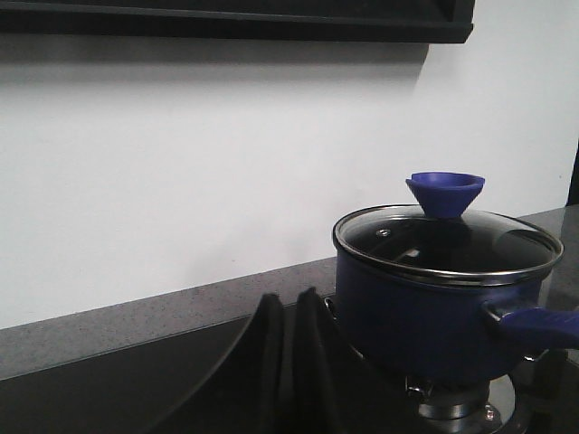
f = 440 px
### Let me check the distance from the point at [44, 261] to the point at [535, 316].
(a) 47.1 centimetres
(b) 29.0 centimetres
a

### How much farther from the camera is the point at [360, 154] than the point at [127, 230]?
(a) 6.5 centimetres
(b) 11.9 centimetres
b

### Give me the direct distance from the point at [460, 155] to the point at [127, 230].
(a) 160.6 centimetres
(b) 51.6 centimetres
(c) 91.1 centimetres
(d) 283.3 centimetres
b

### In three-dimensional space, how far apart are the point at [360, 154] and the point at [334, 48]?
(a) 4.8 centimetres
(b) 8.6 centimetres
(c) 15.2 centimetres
c

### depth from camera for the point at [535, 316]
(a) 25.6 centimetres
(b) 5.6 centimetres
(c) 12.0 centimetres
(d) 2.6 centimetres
a

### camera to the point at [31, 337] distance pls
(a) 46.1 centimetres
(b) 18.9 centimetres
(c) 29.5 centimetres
a

